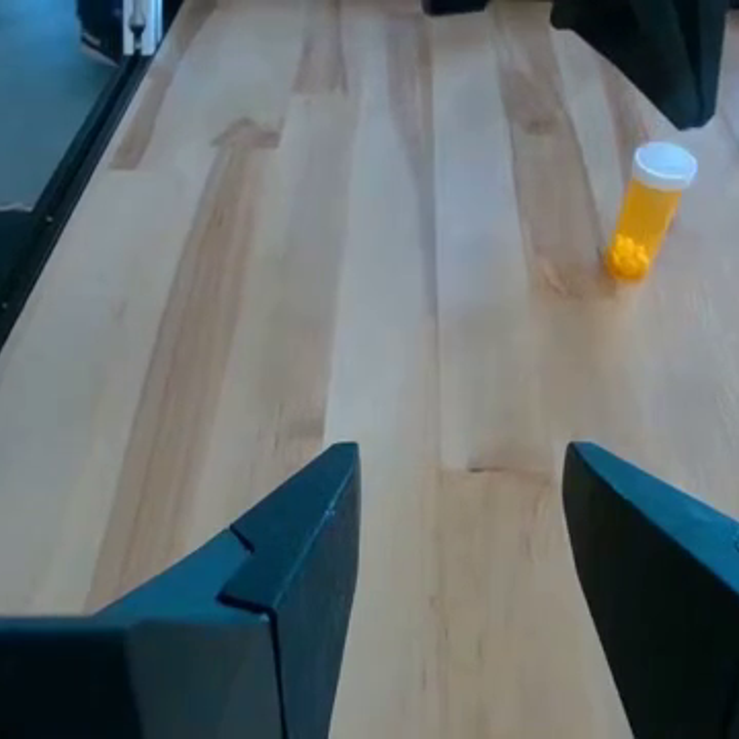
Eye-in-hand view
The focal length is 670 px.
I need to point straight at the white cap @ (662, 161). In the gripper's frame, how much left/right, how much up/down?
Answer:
right: 9.2 cm and up: 4.0 cm
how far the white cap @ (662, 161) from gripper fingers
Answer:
22.3 cm
